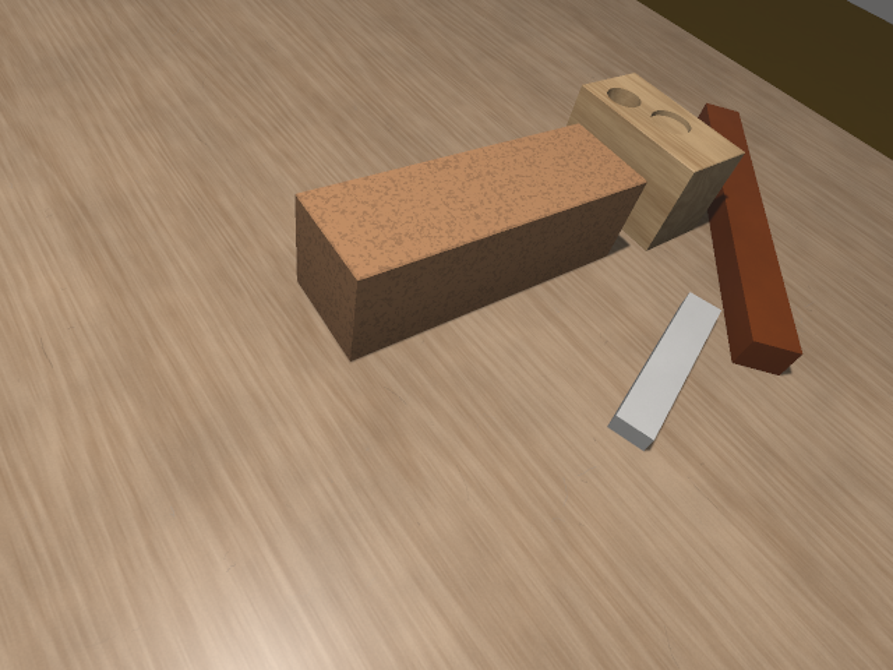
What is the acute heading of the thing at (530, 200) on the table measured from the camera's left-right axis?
34 deg
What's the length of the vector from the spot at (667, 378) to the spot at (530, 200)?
106 millimeters
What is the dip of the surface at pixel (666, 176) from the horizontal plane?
90 deg
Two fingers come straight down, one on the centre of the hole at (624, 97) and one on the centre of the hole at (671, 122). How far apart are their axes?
31 millimeters
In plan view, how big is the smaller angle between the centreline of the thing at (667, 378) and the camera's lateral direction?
55 deg
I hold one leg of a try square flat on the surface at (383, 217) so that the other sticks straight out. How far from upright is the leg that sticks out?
0 deg
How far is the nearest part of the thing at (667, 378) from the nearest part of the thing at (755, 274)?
8 millimeters
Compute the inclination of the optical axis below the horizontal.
50 deg
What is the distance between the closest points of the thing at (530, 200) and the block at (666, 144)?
26 millimeters
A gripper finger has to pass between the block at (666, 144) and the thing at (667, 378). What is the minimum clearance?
42 millimeters
